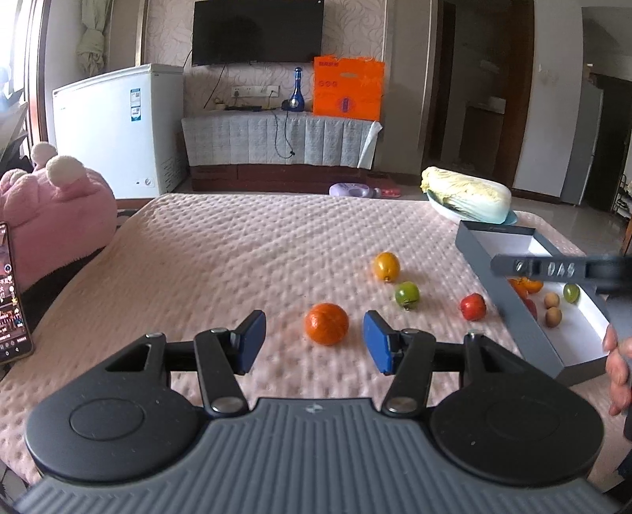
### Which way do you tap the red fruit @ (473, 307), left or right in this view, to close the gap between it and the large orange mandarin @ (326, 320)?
left

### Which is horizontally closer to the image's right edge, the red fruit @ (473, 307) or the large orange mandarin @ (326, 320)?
the red fruit

